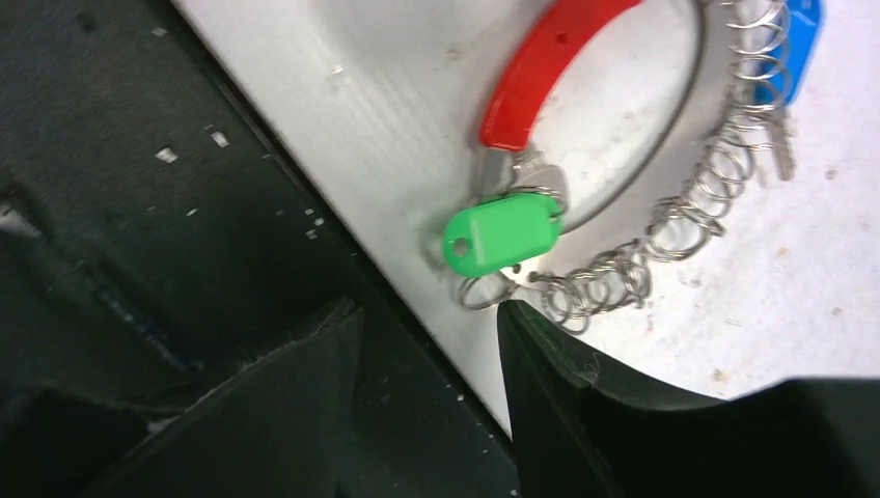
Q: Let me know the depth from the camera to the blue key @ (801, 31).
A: Around 180 millimeters.
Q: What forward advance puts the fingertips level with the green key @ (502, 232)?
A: Around 15 millimeters.
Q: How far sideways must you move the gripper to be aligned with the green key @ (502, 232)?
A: Right 24 millimeters.
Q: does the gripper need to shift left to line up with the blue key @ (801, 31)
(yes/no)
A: No.
